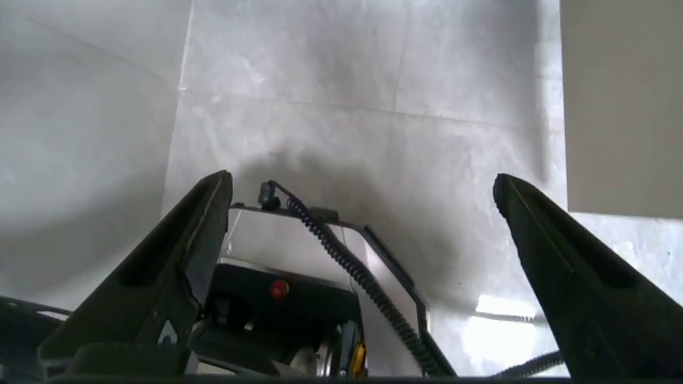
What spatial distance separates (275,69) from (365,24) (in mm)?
243

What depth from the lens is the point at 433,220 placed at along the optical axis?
755 mm

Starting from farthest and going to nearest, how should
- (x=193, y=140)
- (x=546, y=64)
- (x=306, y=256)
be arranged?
(x=193, y=140)
(x=546, y=64)
(x=306, y=256)

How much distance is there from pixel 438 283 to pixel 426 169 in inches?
9.76

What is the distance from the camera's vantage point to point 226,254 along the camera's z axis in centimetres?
59.4

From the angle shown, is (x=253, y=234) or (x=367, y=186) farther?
(x=367, y=186)

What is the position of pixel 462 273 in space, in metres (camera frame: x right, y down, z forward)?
(0.262, 0.177, 0.738)

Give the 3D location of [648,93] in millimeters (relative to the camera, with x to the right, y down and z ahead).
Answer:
(320, -100, 358)

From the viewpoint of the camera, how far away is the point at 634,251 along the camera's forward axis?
2.138ft

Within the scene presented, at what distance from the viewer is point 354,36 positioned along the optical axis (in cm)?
82.0

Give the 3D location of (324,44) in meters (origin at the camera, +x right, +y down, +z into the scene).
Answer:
(-0.033, -0.351, 0.839)

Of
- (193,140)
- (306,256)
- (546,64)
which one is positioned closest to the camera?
(306,256)

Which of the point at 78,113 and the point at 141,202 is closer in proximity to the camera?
the point at 78,113

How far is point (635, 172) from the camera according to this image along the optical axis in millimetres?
383

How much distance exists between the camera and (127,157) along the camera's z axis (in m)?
0.830

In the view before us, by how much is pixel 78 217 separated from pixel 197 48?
50.9 centimetres

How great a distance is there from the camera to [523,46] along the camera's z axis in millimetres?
722

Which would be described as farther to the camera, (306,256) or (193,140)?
(193,140)

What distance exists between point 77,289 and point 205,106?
20.51 inches

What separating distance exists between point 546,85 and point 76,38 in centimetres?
93.1

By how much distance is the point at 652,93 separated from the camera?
0.353m

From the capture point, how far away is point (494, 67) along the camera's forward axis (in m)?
0.735

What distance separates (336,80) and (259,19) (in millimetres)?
268
